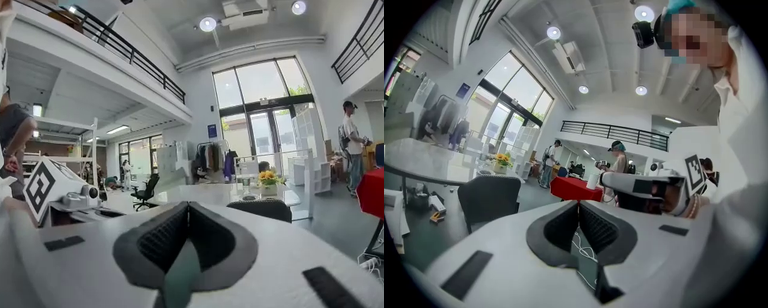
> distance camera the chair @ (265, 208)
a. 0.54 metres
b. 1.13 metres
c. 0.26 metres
a
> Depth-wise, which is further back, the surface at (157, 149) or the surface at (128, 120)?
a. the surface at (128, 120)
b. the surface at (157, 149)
b
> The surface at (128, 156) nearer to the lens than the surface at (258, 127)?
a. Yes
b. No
b
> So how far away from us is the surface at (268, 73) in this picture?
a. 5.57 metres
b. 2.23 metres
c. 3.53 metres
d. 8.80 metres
c
